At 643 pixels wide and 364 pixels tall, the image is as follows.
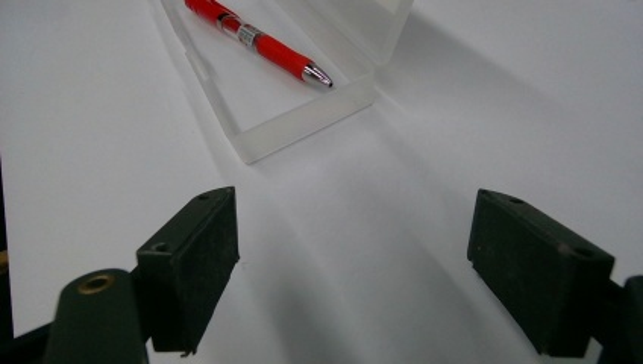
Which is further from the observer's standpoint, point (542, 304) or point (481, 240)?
point (481, 240)

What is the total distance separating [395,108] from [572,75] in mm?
84

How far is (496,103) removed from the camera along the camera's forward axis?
0.489ft

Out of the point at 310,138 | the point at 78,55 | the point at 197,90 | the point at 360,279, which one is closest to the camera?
the point at 360,279

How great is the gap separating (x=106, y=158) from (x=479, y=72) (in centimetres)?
19.0

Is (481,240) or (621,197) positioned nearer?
(481,240)

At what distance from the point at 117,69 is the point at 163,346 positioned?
0.199m

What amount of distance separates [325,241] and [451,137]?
0.071m

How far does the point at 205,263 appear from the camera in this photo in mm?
73

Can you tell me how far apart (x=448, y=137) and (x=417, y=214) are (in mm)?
41

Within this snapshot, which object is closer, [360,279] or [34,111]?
[360,279]

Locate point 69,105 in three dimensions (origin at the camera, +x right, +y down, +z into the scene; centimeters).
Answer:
(-14.8, -4.5, 19.3)

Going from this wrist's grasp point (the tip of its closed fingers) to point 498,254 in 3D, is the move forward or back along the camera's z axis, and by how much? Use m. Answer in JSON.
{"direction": "back", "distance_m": 0.032}

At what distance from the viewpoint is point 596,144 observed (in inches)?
5.17

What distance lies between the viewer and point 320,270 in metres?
0.118

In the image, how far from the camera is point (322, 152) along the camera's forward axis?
14.7 cm

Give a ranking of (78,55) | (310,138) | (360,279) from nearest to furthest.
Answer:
(360,279) < (310,138) < (78,55)

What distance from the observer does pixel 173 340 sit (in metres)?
0.065

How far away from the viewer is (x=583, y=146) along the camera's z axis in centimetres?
13.2

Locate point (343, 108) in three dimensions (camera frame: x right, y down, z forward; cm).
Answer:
(1.0, -3.4, 15.3)

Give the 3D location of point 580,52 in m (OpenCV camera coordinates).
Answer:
(0.126, -0.063, 0.160)

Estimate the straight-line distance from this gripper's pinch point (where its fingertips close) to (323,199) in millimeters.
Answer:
23

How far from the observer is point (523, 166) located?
0.130 meters

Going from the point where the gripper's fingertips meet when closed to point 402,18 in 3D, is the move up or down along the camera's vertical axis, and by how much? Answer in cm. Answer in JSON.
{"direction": "up", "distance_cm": 7.4}

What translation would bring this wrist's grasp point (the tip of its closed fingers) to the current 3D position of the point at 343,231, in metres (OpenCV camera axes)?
(0.000, 0.012, 0.013)

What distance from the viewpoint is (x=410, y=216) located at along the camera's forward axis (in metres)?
0.125

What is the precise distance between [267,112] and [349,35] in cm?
5.6
